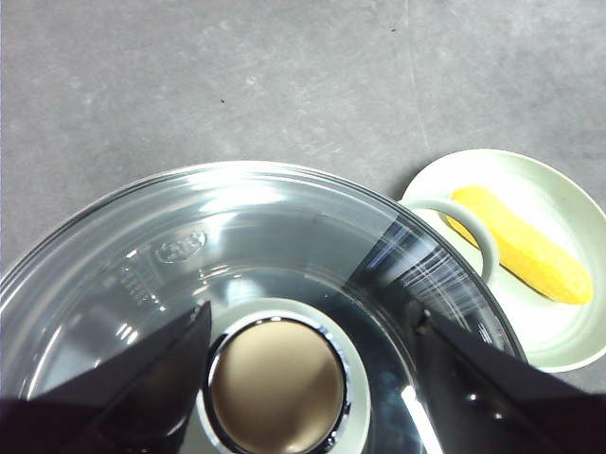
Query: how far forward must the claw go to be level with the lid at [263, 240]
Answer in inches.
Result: About 4.1 in.
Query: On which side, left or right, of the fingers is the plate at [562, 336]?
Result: Right.
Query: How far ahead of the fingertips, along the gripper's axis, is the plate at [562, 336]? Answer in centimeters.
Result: About 19.4 cm.
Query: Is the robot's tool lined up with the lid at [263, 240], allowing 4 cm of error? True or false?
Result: True.
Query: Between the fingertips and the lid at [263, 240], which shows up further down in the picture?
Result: The fingertips.
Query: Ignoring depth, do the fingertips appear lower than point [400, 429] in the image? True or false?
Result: False.
